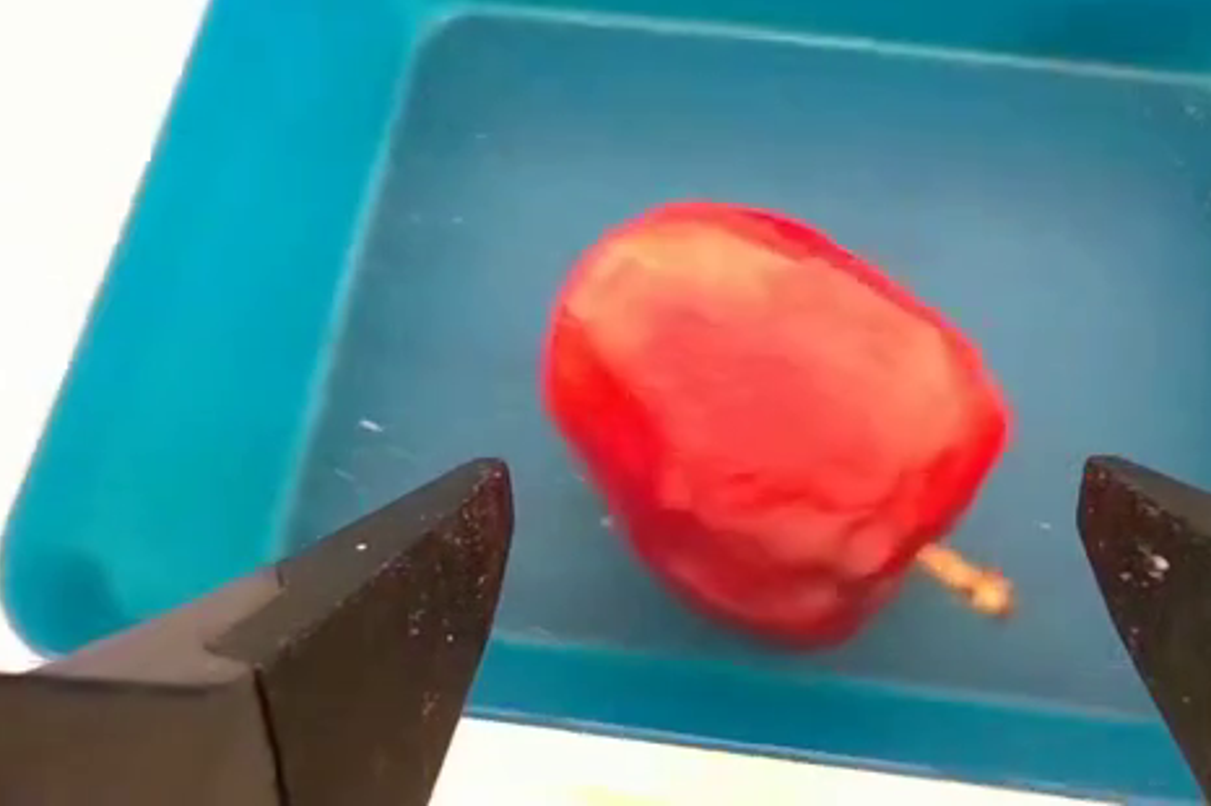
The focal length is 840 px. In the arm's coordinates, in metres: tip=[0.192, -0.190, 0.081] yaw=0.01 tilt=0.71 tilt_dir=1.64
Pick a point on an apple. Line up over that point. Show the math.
Apple: at (773, 419)
Where the gripper would land: (804, 519)
Error right in the image: about -0.006 m
Error up in the image: about 0.016 m
Image right, in the arm's axes = (cos(yaw), sin(yaw)) = (cos(0.01), sin(0.01)) = (1.000, 0.010)
Image up, in the arm's axes = (-sin(yaw), cos(yaw)) = (-0.010, 1.000)
Move = error right * image right + error up * image up = -0.006 * (1.000, 0.010) + 0.016 * (-0.010, 1.000) = (-0.006, 0.016) m
New position = tip + move = (0.192, -0.190) + (-0.006, 0.016) = (0.186, -0.174) m
Length of the move = sqrt((-0.006)^2 + 0.016^2) = 0.017 m
Lined up before moving (within 0.02 m)? 0.017 < 0.02, so yes
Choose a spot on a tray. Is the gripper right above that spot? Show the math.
Tray: at (294, 211)
Where the gripper would land: (804, 519)
Error right in the image: about -0.124 m
Error up in the image: about 0.082 m
Image right, in the arm's axes = (cos(yaw), sin(yaw)) = (cos(0.01), sin(0.01)) = (1.000, 0.010)
Image up, in the arm's axes = (-sin(yaw), cos(yaw)) = (-0.010, 1.000)
Move = error right * image right + error up * image up = -0.124 * (1.000, 0.010) + 0.082 * (-0.010, 1.000) = (-0.125, 0.081) m
New position = tip + move = (0.192, -0.190) + (-0.125, 0.081) = (0.067, -0.109) m
Length of the move = sqrt((-0.125)^2 + 0.081^2) = 0.149 m
Lined up (within 0.02 m)? 0.149 >= 0.02, so no
